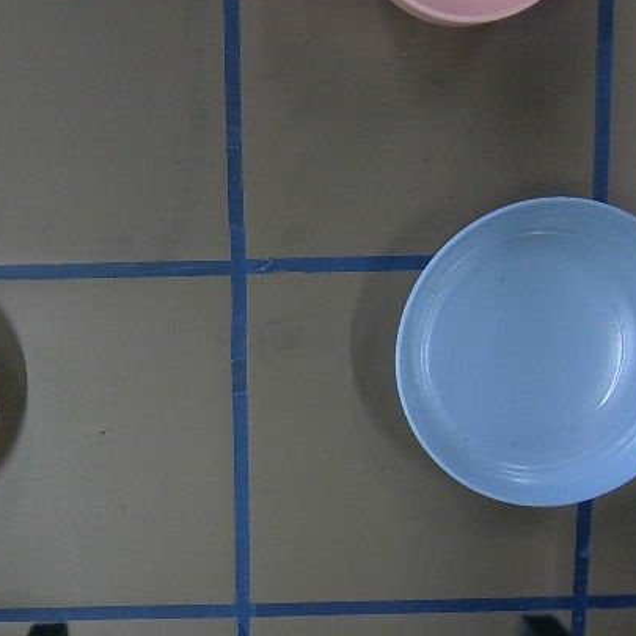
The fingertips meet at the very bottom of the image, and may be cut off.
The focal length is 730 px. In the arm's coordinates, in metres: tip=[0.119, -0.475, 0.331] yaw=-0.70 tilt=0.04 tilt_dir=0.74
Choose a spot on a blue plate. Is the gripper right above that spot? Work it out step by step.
Blue plate: at (550, 352)
Where the gripper would land: (250, 422)
Offset right in the picture: about 0.202 m
Offset up in the picture: about 0.042 m
Picture right, in the arm's axes = (cos(yaw), sin(yaw)) = (cos(-0.70), sin(-0.70)) = (0.765, -0.644)
Picture up, in the arm's axes = (-sin(yaw), cos(yaw)) = (0.644, 0.765)
Move = offset right * picture right + offset up * picture up = 0.202 * (0.765, -0.644) + 0.042 * (0.644, 0.765) = (0.182, -0.098) m
Goal = tip + move = (0.119, -0.475) + (0.182, -0.098) = (0.301, -0.573) m
Length of the move = sqrt(0.182^2 + (-0.098)^2) = 0.207 m
Lined up (within 0.02 m)? 0.207 >= 0.02, so no
